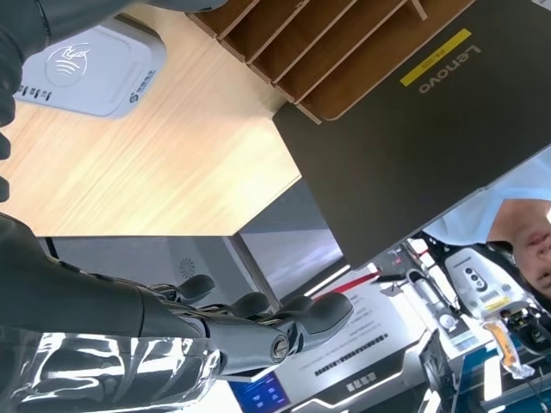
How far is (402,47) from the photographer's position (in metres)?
0.269

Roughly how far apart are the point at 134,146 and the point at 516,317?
1.995m

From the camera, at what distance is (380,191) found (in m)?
0.361

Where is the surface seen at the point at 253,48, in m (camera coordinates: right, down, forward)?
(-0.014, -0.103, 0.243)

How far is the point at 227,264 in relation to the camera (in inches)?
65.11

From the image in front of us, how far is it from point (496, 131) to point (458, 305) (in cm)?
194.3

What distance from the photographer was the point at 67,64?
0.256 metres

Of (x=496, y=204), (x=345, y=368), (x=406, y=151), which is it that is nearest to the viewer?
(x=406, y=151)

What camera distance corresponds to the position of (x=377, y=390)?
496.0cm

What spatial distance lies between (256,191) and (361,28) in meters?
0.440

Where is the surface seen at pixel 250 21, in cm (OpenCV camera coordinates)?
(-1.7, -12.3, 24.5)

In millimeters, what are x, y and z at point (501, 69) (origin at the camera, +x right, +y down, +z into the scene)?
(198, -121, 333)

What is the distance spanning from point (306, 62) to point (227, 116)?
19.7 centimetres

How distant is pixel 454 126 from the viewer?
0.339m

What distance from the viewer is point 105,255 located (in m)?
2.061

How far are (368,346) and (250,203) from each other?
16.809ft

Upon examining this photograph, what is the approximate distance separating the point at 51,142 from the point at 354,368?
5.557 meters

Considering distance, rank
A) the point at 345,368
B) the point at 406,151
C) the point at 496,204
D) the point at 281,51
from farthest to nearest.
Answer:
the point at 345,368 > the point at 496,204 > the point at 406,151 > the point at 281,51

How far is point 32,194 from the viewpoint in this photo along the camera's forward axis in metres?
0.376

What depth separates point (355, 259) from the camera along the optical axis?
1.149 ft

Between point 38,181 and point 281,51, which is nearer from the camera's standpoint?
point 281,51

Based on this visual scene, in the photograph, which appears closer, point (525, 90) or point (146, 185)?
point (525, 90)

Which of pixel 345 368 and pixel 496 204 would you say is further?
pixel 345 368
